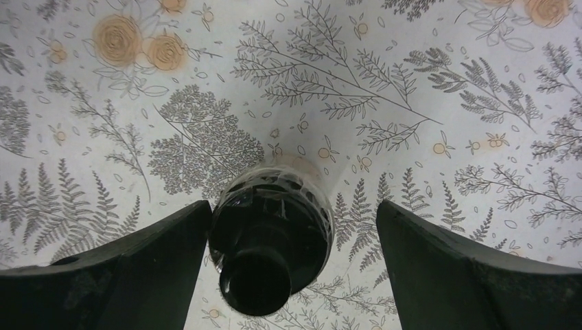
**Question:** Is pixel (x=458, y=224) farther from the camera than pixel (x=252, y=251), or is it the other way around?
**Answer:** pixel (x=458, y=224)

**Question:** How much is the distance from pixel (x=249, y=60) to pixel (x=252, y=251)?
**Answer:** 17.1 cm

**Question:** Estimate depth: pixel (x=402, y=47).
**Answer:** 21.9 cm

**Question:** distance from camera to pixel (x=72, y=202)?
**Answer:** 25.3 cm

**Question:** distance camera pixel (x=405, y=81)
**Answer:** 22.2 cm

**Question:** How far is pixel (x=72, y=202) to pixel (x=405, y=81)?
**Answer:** 29.3 cm

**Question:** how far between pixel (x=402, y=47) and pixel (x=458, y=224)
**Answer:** 14.4 cm

